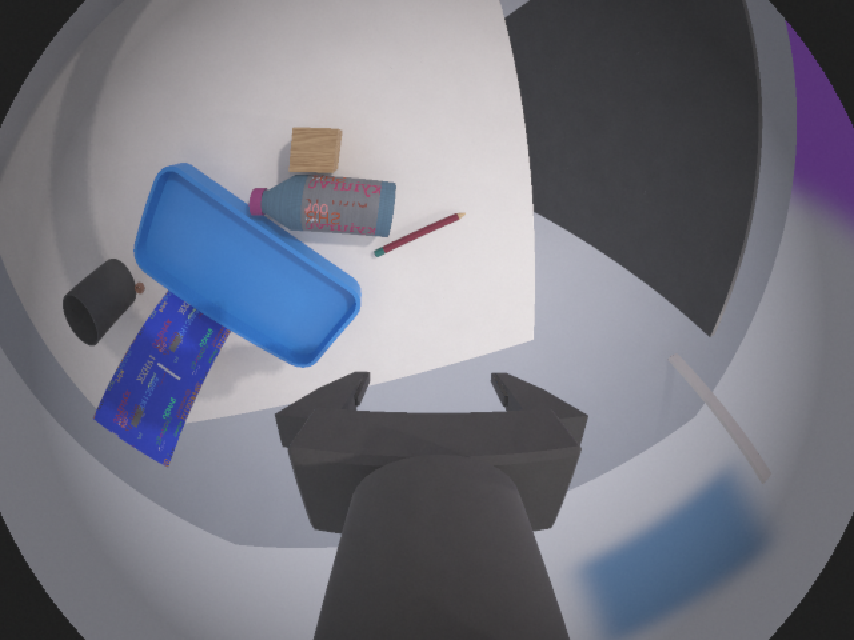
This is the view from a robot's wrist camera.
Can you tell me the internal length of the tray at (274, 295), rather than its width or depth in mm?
307

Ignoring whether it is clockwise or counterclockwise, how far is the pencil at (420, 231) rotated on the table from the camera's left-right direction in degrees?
23

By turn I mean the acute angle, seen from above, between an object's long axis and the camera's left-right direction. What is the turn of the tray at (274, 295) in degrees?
44

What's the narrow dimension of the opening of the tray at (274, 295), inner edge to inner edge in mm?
146

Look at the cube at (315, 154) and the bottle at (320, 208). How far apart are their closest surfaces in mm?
5

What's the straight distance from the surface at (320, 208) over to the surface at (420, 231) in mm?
126

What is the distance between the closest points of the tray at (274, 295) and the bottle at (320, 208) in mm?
7

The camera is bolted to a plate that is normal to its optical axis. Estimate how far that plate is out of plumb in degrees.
54

